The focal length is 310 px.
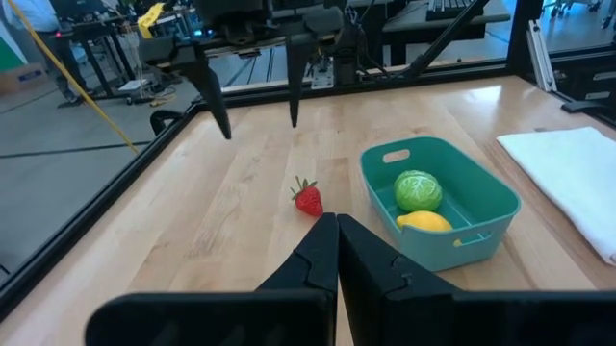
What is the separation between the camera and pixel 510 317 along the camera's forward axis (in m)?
0.036

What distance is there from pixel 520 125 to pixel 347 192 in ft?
1.002

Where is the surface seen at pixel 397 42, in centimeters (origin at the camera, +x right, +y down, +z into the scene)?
(28.6, -43.6, 101.3)

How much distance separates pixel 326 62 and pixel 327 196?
1.711ft

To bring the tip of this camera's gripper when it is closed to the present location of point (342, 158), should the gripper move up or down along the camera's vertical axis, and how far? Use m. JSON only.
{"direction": "up", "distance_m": 0.047}

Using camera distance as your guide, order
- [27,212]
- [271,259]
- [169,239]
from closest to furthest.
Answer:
[271,259]
[169,239]
[27,212]

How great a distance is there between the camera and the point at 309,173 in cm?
45.3

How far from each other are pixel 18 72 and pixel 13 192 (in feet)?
12.019

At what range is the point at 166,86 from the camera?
12.664 feet

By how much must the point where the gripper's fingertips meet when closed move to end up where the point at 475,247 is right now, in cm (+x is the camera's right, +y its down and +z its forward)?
(12.8, 4.1, 14.8)

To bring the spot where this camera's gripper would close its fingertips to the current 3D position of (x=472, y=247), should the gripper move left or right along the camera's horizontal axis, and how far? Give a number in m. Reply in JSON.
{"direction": "right", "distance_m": 0.124}

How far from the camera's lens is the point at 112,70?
13.603 ft

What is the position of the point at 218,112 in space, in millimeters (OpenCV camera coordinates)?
(-85, -59, 290)

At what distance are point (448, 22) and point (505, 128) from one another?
1.921ft

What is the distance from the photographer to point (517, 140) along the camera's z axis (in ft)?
1.411

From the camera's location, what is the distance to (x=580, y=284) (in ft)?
0.815

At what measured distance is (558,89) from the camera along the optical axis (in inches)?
26.55

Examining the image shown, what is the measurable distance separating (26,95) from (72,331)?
640.2 centimetres

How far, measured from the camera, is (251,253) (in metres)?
0.334

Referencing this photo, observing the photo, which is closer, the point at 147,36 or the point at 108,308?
the point at 108,308

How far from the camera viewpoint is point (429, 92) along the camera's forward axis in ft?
2.120

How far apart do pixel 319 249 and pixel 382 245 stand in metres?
0.017

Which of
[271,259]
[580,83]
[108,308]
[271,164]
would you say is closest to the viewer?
[108,308]

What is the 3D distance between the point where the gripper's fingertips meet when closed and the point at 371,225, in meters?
0.242

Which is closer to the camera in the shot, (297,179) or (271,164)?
(297,179)

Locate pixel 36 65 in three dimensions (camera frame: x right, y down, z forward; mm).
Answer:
(-4350, -1751, 4889)

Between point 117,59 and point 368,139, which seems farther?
point 117,59
